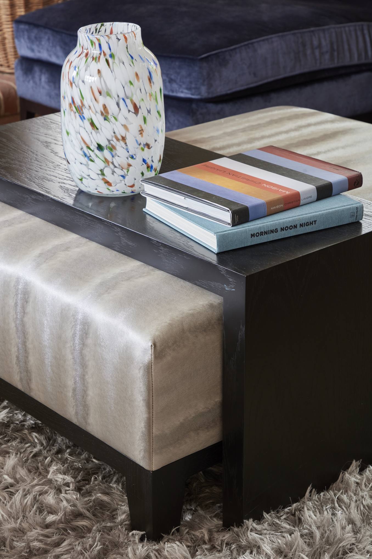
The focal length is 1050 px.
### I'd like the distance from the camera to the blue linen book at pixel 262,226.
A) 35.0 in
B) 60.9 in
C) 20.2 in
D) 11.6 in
B

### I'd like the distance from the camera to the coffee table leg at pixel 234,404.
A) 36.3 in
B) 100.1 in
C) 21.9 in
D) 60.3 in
D

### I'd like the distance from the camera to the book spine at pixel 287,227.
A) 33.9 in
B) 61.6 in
B

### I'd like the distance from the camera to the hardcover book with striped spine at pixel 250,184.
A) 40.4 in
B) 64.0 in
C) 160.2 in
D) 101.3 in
B

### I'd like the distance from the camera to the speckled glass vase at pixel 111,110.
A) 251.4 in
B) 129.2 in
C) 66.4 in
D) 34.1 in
C

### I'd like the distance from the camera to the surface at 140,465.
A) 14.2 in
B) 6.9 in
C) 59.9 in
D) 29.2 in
C

